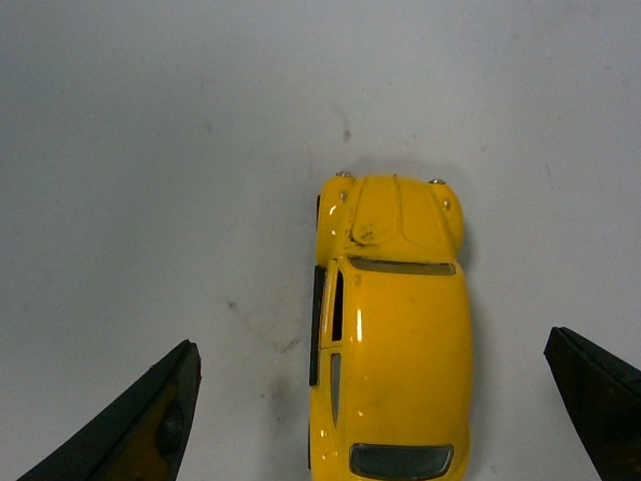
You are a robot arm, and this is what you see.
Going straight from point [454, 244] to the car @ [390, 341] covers 4.2cm.
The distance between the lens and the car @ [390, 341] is 10.5cm.
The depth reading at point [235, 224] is 15.9cm.
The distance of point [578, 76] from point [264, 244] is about 16.7cm.
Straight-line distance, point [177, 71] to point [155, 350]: 11.2cm.
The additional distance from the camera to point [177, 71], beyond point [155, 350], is 3.4cm.
